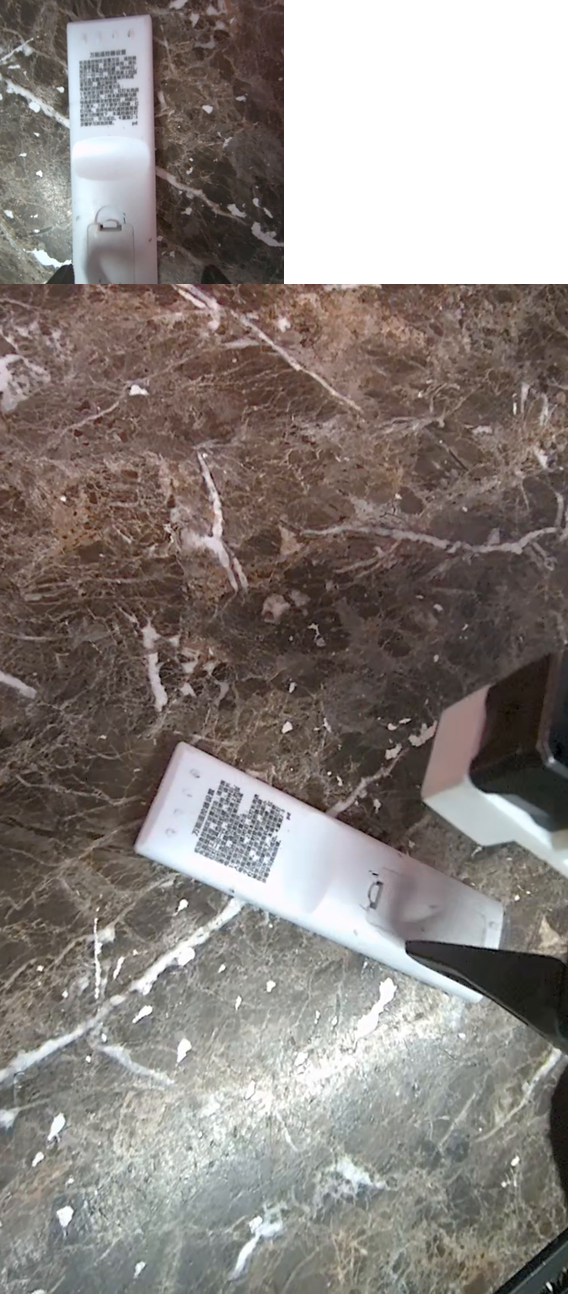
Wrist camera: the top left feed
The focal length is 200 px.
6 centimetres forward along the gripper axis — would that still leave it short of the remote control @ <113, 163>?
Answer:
No.
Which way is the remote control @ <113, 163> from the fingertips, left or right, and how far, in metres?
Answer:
Left by 0.011 metres.
